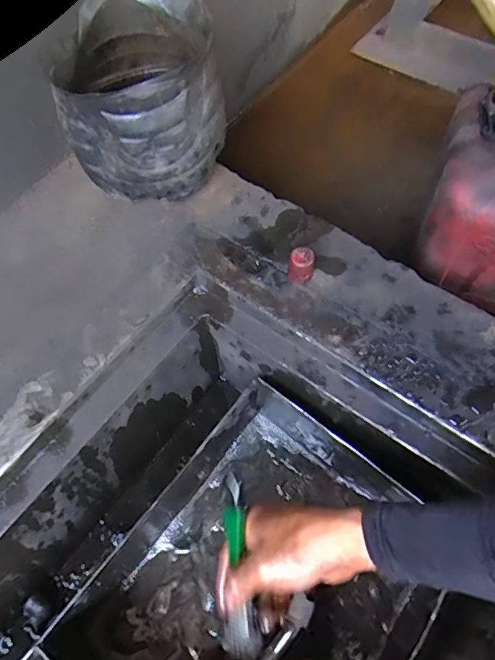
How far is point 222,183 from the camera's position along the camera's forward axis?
0.584 m

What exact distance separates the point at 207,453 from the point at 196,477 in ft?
0.108

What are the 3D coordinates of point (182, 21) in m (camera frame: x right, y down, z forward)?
(-0.068, -0.321, 0.506)

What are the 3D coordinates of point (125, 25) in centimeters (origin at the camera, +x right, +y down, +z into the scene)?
(-13.2, -32.7, 52.3)

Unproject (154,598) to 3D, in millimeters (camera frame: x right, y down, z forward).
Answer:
(-105, 302, 563)

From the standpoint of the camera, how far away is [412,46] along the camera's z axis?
908mm

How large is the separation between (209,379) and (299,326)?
7.86 inches

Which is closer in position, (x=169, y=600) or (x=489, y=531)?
(x=489, y=531)

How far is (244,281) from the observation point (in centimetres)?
52.3

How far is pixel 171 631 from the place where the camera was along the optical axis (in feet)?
1.791

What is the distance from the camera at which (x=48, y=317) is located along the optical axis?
50.9 centimetres

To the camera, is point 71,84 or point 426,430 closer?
point 426,430

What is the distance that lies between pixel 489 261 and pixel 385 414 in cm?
21.2

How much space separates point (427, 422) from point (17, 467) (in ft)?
1.262

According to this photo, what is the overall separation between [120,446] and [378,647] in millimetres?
358

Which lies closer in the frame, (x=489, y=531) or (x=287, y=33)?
(x=489, y=531)

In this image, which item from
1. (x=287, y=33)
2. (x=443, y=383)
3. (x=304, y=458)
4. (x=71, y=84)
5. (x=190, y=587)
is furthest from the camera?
(x=287, y=33)

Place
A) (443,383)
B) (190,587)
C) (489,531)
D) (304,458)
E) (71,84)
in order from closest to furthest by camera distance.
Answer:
(489,531)
(443,383)
(71,84)
(190,587)
(304,458)

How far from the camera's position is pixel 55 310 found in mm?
513

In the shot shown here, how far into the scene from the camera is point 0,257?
539 millimetres

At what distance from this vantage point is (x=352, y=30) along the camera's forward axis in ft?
3.031

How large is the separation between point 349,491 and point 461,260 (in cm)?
30.2

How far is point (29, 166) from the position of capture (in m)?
0.581
